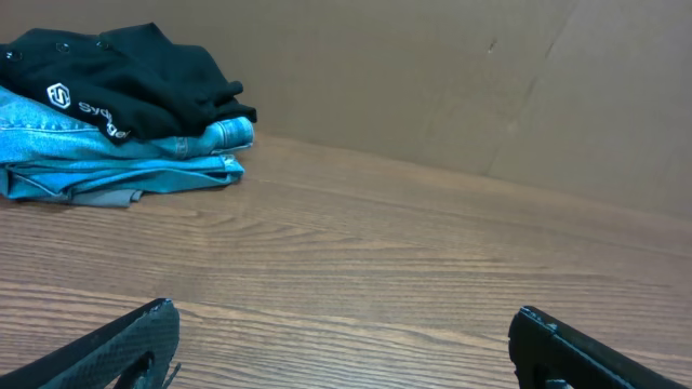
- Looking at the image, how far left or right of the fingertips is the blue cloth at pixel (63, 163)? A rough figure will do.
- left: 10 in
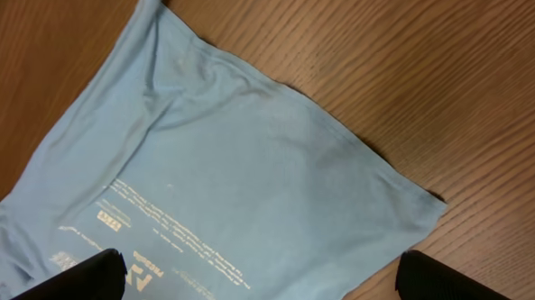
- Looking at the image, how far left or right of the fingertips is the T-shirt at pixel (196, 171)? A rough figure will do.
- left: 3 in
